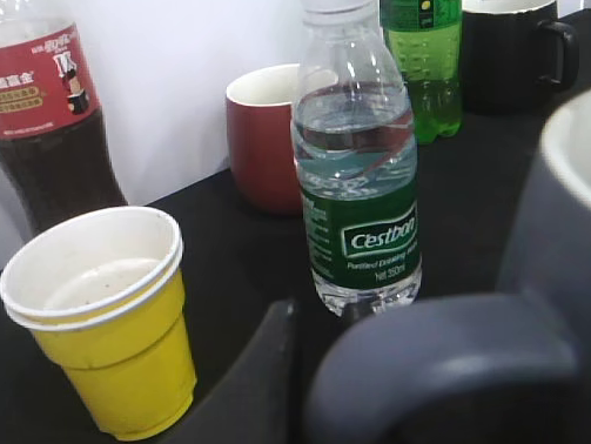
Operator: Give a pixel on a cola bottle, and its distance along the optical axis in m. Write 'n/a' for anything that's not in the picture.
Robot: 29,92, 0.274 metres
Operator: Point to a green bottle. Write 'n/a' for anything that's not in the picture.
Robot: 422,21
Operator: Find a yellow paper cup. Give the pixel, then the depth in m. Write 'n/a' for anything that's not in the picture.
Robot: 100,321, 0.212 metres
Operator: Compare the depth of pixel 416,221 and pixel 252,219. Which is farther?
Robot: Pixel 252,219.
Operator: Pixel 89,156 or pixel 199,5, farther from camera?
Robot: Pixel 199,5.
